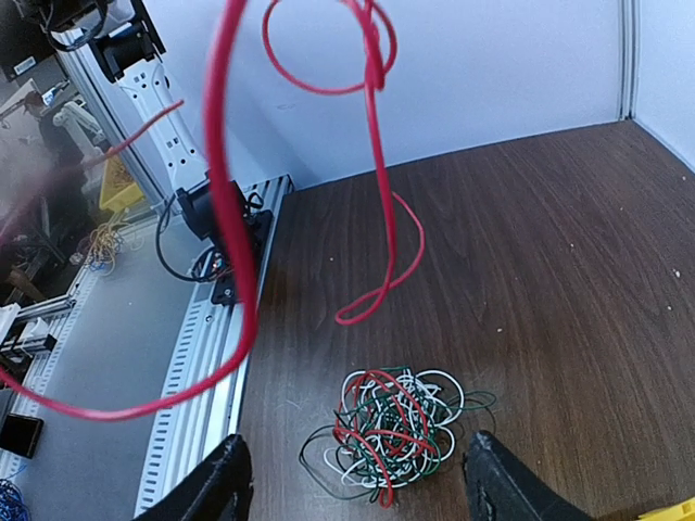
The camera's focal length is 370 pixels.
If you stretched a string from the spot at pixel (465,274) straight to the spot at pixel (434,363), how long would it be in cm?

12.0

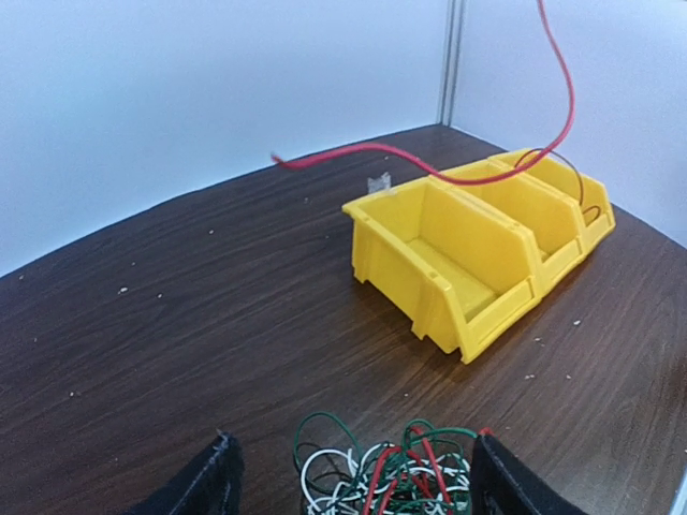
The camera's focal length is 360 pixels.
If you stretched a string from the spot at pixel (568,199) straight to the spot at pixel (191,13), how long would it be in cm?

57.1

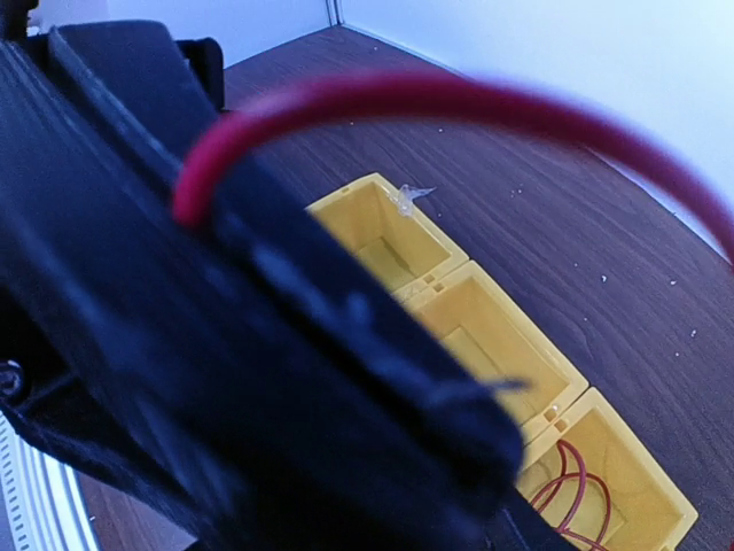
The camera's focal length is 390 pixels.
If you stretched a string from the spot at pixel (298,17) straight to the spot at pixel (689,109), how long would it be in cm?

81.4

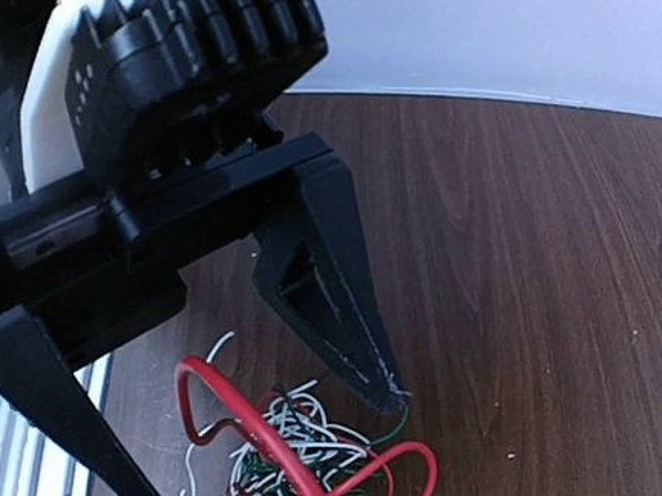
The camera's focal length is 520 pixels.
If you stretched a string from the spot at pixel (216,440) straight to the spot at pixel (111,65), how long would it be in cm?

30.6

